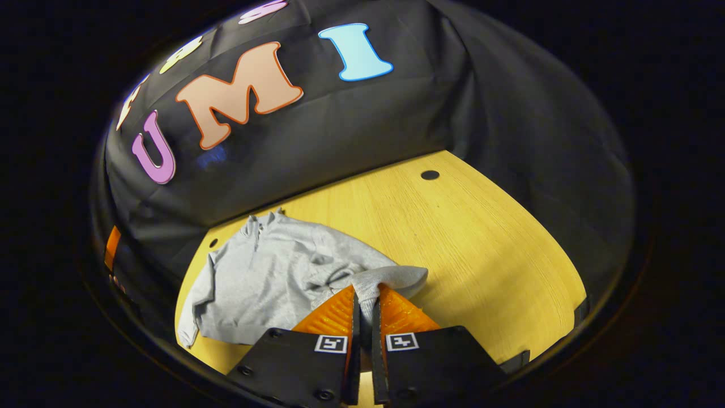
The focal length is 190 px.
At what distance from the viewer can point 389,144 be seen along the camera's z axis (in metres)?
0.559

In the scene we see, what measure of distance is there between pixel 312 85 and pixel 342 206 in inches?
16.85

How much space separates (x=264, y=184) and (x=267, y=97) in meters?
0.339

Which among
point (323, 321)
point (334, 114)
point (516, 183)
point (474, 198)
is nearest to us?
point (323, 321)

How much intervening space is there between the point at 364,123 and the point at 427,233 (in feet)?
1.329

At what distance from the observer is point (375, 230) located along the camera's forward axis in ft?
1.319

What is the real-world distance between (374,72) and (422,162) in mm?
383

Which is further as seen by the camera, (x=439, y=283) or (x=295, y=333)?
(x=439, y=283)

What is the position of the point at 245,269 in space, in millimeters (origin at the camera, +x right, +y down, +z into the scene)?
(-309, 181, 383)

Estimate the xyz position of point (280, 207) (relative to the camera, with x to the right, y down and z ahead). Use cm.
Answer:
(-29.0, -0.7, 59.3)

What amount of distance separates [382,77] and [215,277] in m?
0.869

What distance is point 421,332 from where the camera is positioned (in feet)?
0.211

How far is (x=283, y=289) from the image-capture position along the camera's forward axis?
31.0 cm

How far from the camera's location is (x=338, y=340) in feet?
0.201

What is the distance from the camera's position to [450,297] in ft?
0.765

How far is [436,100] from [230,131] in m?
0.686

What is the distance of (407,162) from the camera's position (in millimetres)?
611

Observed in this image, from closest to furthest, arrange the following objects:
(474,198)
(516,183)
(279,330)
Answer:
(279,330) < (474,198) < (516,183)

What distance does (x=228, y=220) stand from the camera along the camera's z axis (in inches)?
26.00

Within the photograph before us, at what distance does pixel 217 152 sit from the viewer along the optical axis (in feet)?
1.458

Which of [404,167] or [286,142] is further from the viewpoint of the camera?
[404,167]

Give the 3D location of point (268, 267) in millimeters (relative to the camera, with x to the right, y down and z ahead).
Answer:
(-215, 151, 358)

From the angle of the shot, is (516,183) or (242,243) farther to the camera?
(516,183)
